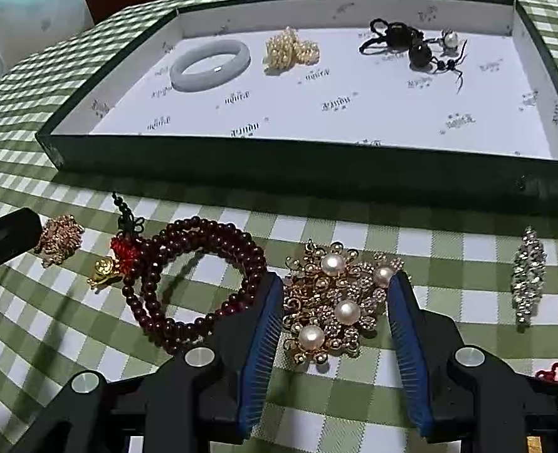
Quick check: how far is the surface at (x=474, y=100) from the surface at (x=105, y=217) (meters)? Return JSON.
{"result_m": 0.234}
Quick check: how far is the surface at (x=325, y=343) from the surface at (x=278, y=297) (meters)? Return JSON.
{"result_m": 0.040}
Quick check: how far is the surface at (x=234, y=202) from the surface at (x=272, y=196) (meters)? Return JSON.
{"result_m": 0.020}
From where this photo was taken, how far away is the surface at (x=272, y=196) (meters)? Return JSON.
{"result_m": 0.193}
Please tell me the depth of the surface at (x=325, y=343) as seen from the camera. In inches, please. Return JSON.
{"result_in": 5.3}
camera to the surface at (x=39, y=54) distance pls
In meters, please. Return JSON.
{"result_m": 0.515}
